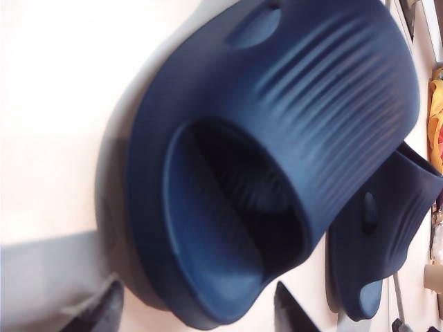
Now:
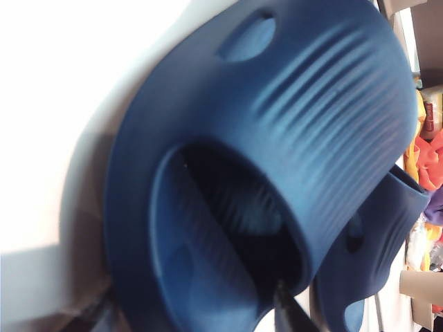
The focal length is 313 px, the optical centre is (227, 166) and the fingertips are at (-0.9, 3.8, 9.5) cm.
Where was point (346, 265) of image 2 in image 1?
[361, 247]
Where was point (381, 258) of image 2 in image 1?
[396, 240]
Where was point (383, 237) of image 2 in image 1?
[398, 219]
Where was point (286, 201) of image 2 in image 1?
[286, 173]
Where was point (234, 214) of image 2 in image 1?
[243, 191]
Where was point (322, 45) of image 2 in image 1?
[323, 33]
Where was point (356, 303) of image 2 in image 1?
[372, 285]
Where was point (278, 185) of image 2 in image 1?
[278, 158]
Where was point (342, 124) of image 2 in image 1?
[341, 105]
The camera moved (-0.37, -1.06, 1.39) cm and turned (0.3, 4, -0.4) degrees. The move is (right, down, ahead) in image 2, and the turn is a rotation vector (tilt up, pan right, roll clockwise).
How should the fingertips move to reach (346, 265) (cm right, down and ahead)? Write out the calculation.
Same point in image 1: (361, 247)
Lens distortion: small
Without the rotation = (361, 247) rotated by (-0.3, -4, 0.4) degrees = (335, 247)
Parallax in y = 247 − 265 = -18 px
Pixels from centre = 247 − 166 = 81 px
Depth = (focal length × move down − pixels from centre × move ahead) / parallax = (313 × (-1.06) − 81 × 1.39) / (-18) = (-331.78 − 112.59) / (-18) = -444.37 / (-18) = 24.7 cm
Right of the camera = (x − centre x) × depth / focal length = (346 − 227) × 24.7 / 313 = 9.4 cm
Down from the camera = (y − centre y) × depth / focal length = (265 − 166) × 24.7 / 313 = 7.8 cm
From the fingertips = (right, down, depth) − fingertips = (9.4, 7.8, 24.7) − (-0.9, 3.8, 9.5) = (10.3, 4.0, 15.2) cm
Between the fingers? no
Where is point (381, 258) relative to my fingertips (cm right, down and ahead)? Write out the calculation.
Same point in image 1: (396, 240)
Lens distortion: small
Without the rotation = (396, 240) rotated by (-0.3, -4, 0.4) degrees = (368, 240)
Parallax in y = 240 − 258 = -18 px
Pixels from centre = 240 − 166 = 74 px
Depth = (focal length × move down − pixels from centre × move ahead) / parallax = (313 × (-1.06) − 74 × 1.39) / (-18) = (-331.78 − 102.86) / (-18) = -434.64 / (-18) = 24.1 cm
Right of the camera ≈ 11.8 cm
Down from the camera ≈ 7.0 cm
From the fingertips = (right, down, depth) − fingertips = (11.8, 7.0, 24.1) − (-0.9, 3.8, 9.5) = (12.7, 3.2, 14.6) cm
Between the fingers? no
